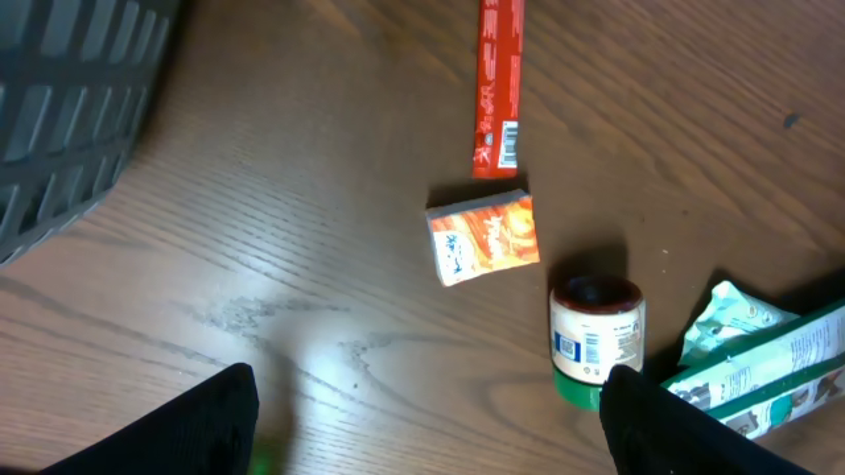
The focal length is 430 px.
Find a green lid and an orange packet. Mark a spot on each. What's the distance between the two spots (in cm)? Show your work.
Green lid: at (578, 393), depth: about 32.1 cm
Orange packet: at (482, 230), depth: about 29.3 cm
Difference across the image: about 14.4 cm
Depth difference = 32.1 - 29.3 = 2.8 cm
Total distance = sqrt(difference across the image^2 + depth difference^2) = sqrt(14.4^2 + 2.8^2) = 14.7 cm
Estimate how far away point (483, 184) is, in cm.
31.6
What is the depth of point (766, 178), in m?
0.357
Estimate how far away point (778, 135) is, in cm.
34.7
